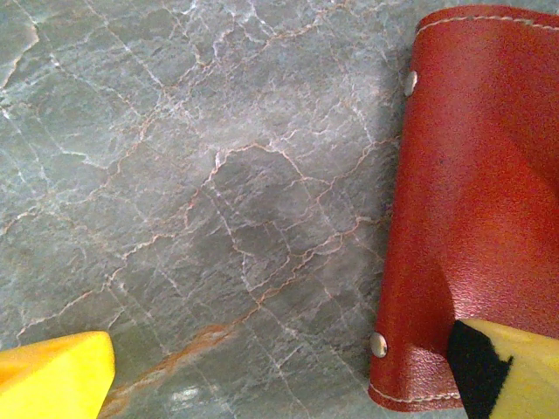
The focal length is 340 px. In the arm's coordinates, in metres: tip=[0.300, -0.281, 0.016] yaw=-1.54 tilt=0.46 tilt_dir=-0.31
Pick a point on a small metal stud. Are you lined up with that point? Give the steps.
Small metal stud: pixel (377, 345)
Spot straight below the gripper: (276, 329)
Gap right in the image ~ 0.027 m
Gap up in the image ~ -0.004 m
Image right, in the arm's axes = (cos(yaw), sin(yaw)) = (cos(-1.54), sin(-1.54)) = (0.031, -1.000)
Image up, in the arm's axes = (-sin(yaw), cos(yaw)) = (1.000, 0.031)
Move = gap right * image right + gap up * image up = 0.027 * (0.031, -1.000) + (-0.004) * (1.000, 0.031) = (-0.003, -0.027) m
New position = tip + move = (0.300, -0.281) + (-0.003, -0.027) = (0.297, -0.308) m
Distance to move = sqrt((-0.003)**2 + (-0.027)**2) = 0.027 m
Lined up (within 0.02 m)? 0.027 >= 0.02, so no
